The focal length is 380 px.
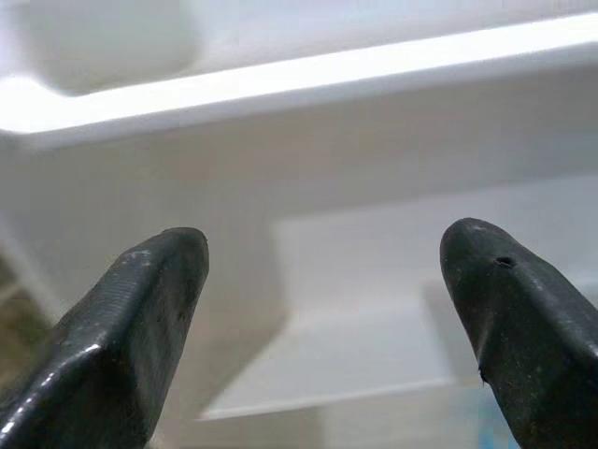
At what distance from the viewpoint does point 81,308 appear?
2.50 inches

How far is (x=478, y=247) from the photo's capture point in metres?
0.083

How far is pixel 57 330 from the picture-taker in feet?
0.201

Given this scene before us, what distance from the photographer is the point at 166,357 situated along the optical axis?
0.075 m

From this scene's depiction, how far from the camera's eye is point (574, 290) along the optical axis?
0.213ft

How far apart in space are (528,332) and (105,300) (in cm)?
7.1

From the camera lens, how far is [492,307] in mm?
76

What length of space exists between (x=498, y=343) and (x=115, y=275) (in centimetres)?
7.4

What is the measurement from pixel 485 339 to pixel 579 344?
24mm

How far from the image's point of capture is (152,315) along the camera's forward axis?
6.6 centimetres

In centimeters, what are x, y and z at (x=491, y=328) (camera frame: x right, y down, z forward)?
(3.8, 2.1, 7.7)

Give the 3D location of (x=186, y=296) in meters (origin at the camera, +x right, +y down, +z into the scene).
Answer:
(-0.026, 0.016, 0.084)

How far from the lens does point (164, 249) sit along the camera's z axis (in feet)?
0.255

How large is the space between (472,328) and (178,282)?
0.210 feet

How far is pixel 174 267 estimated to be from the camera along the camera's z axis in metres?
0.078

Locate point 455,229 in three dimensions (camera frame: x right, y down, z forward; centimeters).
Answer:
(3.8, 0.1, 9.4)
